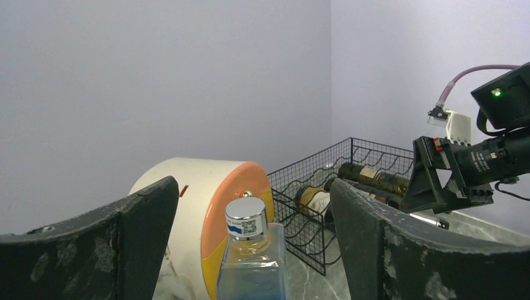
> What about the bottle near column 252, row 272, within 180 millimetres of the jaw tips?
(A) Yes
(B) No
A
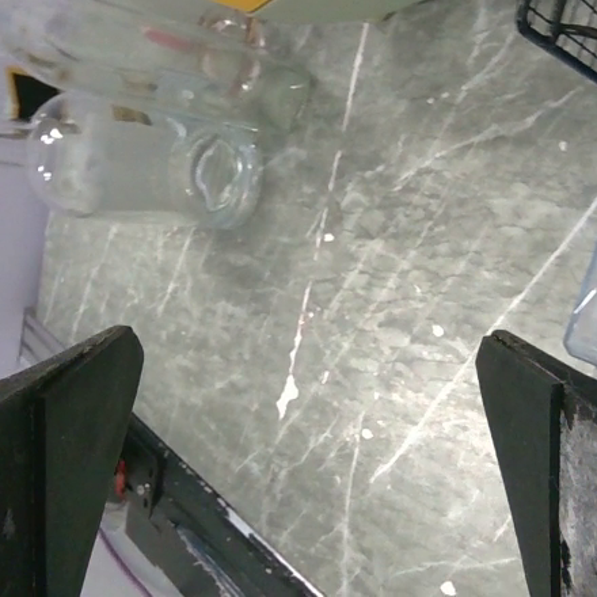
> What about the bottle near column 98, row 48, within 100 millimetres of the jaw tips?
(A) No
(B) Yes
A
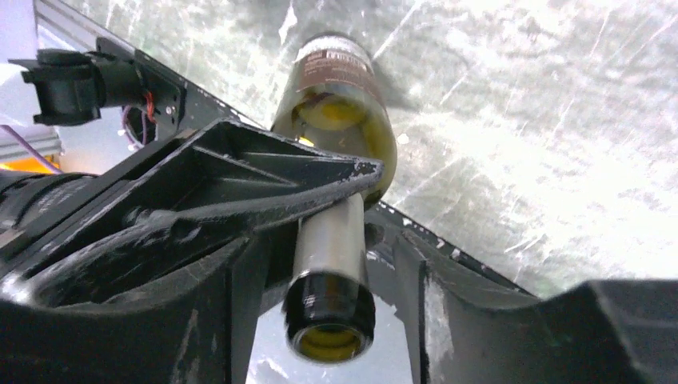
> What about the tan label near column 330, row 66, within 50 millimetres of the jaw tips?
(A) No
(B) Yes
A
